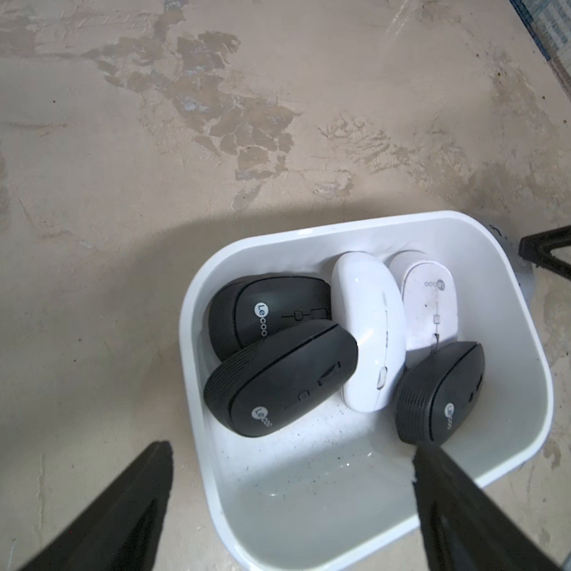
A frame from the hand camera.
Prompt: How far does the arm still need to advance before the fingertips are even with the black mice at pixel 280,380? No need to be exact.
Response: 69 mm.

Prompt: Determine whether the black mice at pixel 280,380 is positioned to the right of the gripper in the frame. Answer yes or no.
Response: No.

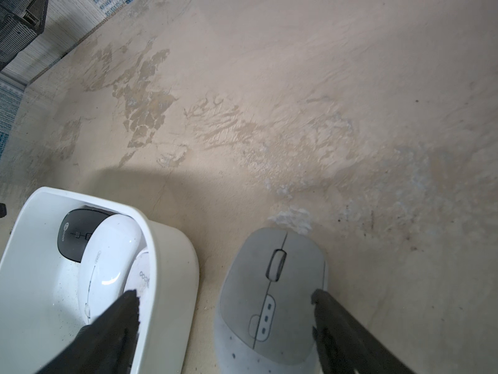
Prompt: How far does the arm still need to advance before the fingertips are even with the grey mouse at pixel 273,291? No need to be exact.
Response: 22 mm.

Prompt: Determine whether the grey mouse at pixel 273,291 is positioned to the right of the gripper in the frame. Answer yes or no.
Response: Yes.

